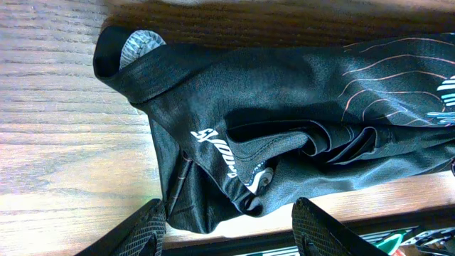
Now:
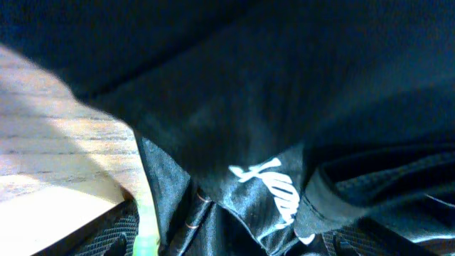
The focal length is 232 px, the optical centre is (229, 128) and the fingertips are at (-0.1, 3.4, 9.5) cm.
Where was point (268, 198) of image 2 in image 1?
[220, 155]
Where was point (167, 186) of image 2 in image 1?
[166, 154]
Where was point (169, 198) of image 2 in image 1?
[168, 163]
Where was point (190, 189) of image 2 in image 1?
[179, 156]
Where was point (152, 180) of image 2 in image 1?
[158, 147]
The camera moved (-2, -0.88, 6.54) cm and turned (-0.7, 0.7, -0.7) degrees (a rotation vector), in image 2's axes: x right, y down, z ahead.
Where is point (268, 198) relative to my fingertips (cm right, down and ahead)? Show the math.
Match in image 1: (220, 155)
Lens distortion: small
Corrected for the turn = (220, 155) rotated by (0.7, -0.7, 0.7) degrees = (217, 152)
Shift in x = 217 - 268 = -51 px
Pixels from centre = 217 - 229 = -12 px
Depth = (focal length * move right - pixels from centre * move ahead) / shift = (232 * (-2) - (-12) * 6.54) / (-51) = (-464 - (-78.48)) / (-51) = -385.52 / (-51) = 7.6 cm
Right of the camera = (x - centre x) * depth / focal length = (268 - 229) * 7.6 / 232 = 1.3 cm
Down from the camera = (y - centre y) * depth / focal length = (198 - 128) * 7.6 / 232 = 2.3 cm
Offset = (right, down, depth) - fingertips = (1.3, 2.3, 7.6) - (-0.1, 3.4, 9.5) = (1.4, -1.1, -1.9) cm
Would closing now pinch that exact spot? no
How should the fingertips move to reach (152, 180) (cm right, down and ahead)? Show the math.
Match in image 1: (158, 147)
Lens distortion: small
Corrected for the turn = (158, 147) rotated by (0.7, -0.7, 0.7) degrees = (155, 143)
Shift in y = 143 - 180 = -37 px
Pixels from centre = 143 - 128 = 15 px
Depth = (focal length * move down - pixels from centre * move ahead) / shift = (232 * (-0.88) - 15 * 6.54) / (-37) = (-204.16 - 98.1) / (-37) = -302.26 / (-37) = 8.2 cm
Right of the camera = (x - centre x) * depth / focal length = (152 - 229) * 8.2 / 232 = -2.7 cm
Down from the camera = (y - centre y) * depth / focal length = (180 - 128) * 8.2 / 232 = 1.8 cm
Offset = (right, down, depth) - fingertips = (-2.7, 1.8, 8.2) - (-0.1, 3.4, 9.5) = (-2.6, -1.6, -1.3) cm
Would closing now pinch that exact spot? no
